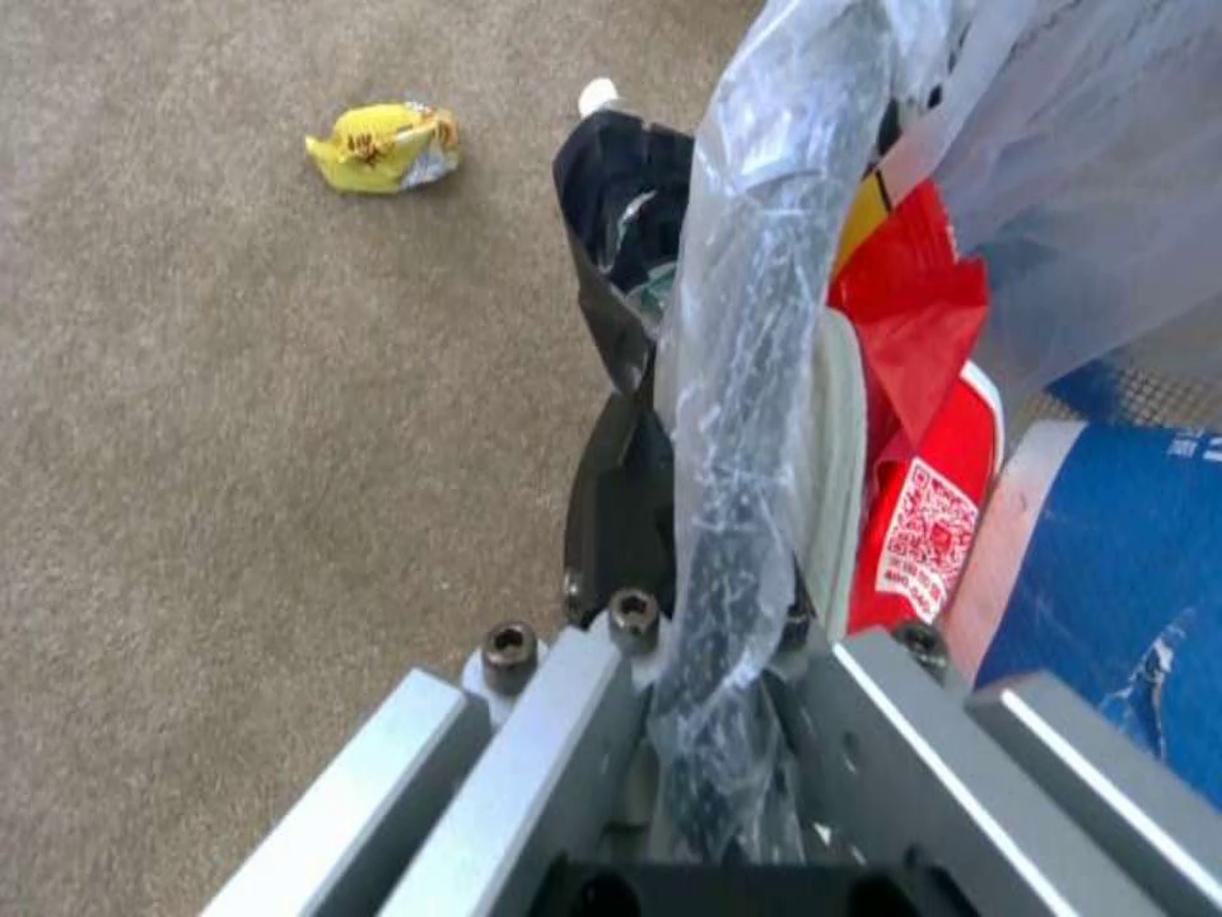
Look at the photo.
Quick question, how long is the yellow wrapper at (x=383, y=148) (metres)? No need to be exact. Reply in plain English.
around 0.09 metres
